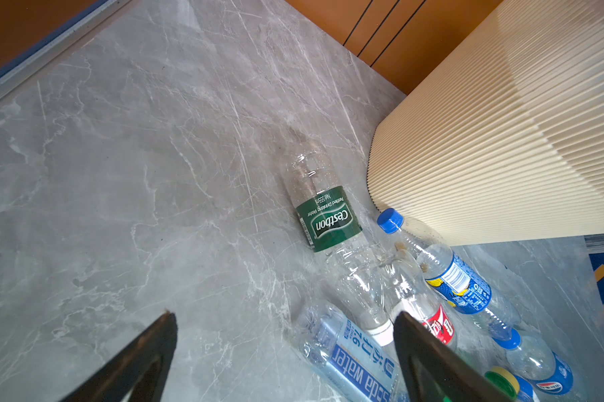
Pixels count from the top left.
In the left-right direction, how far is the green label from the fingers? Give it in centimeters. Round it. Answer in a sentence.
Compared with the fingertips, the green label sits off to the side by 5 centimetres to the right.
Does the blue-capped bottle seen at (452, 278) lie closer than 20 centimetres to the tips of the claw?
nope
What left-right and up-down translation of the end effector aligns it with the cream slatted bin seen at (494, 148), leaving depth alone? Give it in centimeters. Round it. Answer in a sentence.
The end effector points straight at the cream slatted bin after shifting 20 centimetres to the right and 3 centimetres up.
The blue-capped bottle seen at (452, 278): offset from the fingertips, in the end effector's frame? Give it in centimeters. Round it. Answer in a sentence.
Using the gripper's own axes, the move from the fingertips to the blue-capped bottle seen at (452, 278) is 22 centimetres to the right, 13 centimetres down and 16 centimetres forward.
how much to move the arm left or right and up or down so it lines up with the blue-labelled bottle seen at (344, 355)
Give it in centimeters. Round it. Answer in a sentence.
To aim the arm at the blue-labelled bottle seen at (344, 355), jog it 6 centimetres to the right and 13 centimetres down.
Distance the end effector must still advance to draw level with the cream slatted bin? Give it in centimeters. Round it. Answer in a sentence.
The approach depth from the fingertips to the cream slatted bin is about 15 centimetres.
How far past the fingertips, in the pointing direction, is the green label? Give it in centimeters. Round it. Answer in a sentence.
The remaining forward travel before the fingers are even with the green label is 15 centimetres.
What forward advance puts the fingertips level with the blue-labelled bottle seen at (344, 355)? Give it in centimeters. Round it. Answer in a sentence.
For the fingertips to be even with the blue-labelled bottle seen at (344, 355), the arm must advance 6 centimetres.
